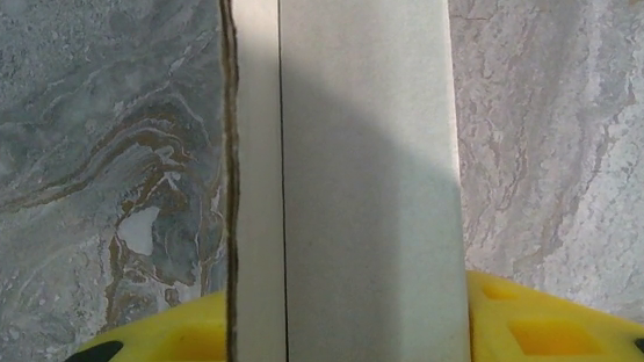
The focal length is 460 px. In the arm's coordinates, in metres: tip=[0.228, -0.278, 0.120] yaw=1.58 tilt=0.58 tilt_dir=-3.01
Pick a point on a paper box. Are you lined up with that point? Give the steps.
Paper box: pixel (363, 125)
Spot straight below the gripper: (375, 297)
Error right in the image ≈ 0.001 m
Error up in the image ≈ 0.032 m
Image right, in the arm's axes = (cos(yaw), sin(yaw)) = (cos(1.58), sin(1.58)) = (-0.009, 1.000)
Image up, in the arm's axes = (-sin(yaw), cos(yaw)) = (-1.000, -0.009)
Move = error right × image right + error up × image up = 0.001 × (-0.009, 1.000) + 0.032 × (-1.000, -0.009) = (-0.032, 0.001) m
New position = tip + move = (0.228, -0.278) + (-0.032, 0.001) = (0.196, -0.277) m
Distance to move = √((-0.032)² + 0.001²) = 0.032 m
Lined up (within 0.02 m)? 0.032 ≥ 0.02, so no
